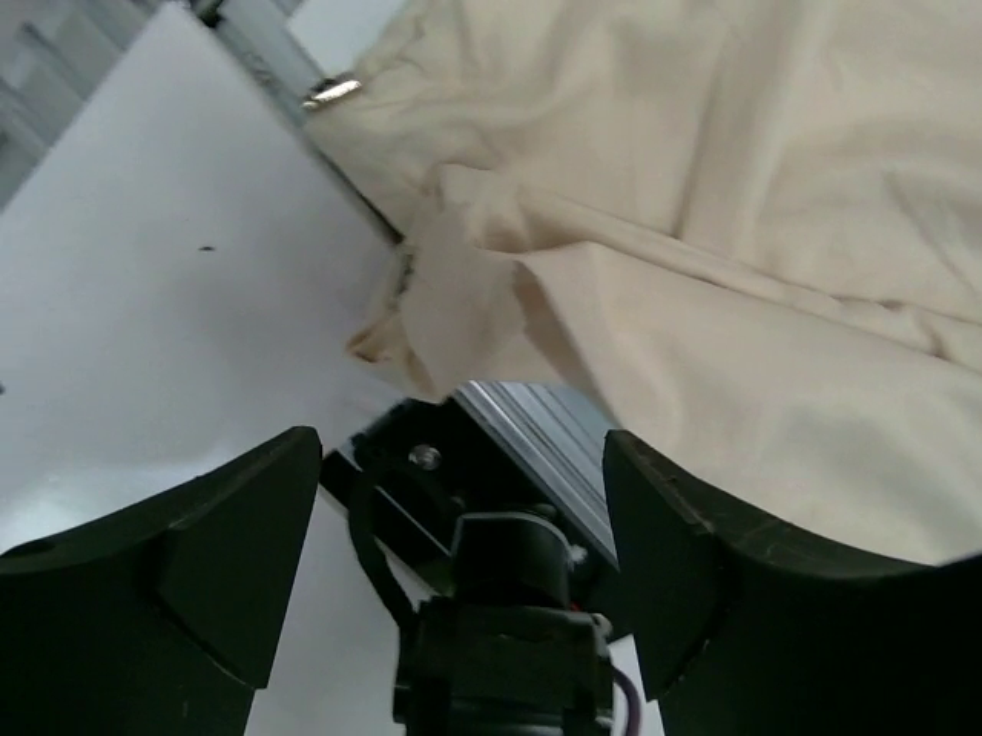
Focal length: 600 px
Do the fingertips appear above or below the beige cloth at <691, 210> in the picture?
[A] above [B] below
[B]
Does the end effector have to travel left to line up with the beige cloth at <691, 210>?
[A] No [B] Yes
[A]
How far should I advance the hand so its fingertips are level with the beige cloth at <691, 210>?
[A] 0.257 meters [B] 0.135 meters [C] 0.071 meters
[B]
